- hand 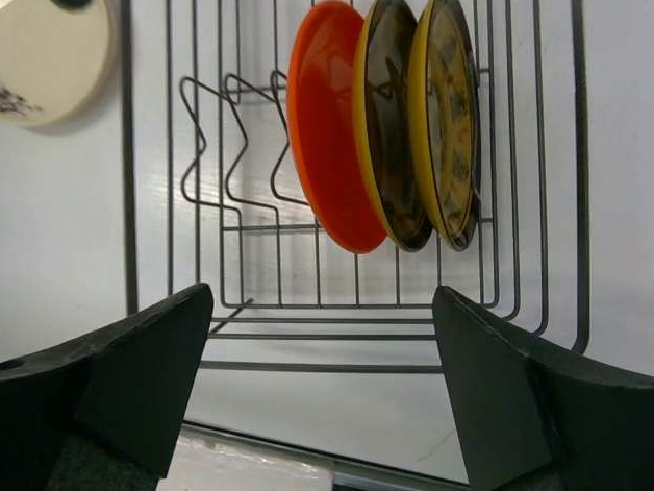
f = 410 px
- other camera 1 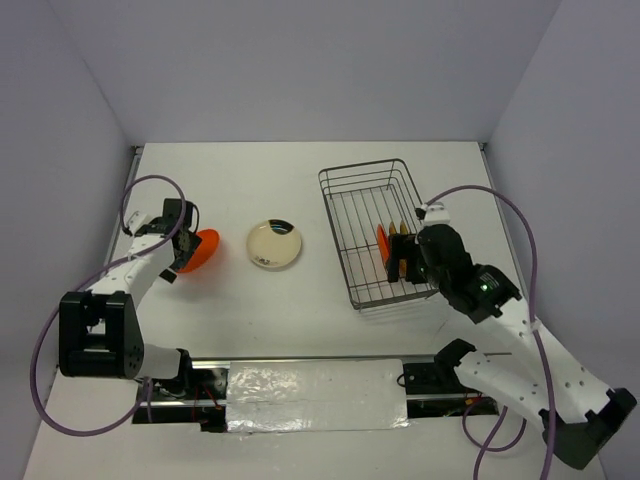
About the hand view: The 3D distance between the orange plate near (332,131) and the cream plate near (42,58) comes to 30.8 cm.
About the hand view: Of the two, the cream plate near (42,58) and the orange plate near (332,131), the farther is the cream plate.
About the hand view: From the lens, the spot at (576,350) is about 30.2 cm away.
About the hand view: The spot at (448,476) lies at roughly 31.8 cm from the camera.
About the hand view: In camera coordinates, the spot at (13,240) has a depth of 37.6 cm.
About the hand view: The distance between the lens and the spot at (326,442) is 33.4 cm.
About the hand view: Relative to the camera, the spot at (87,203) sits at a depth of 36.4 cm.
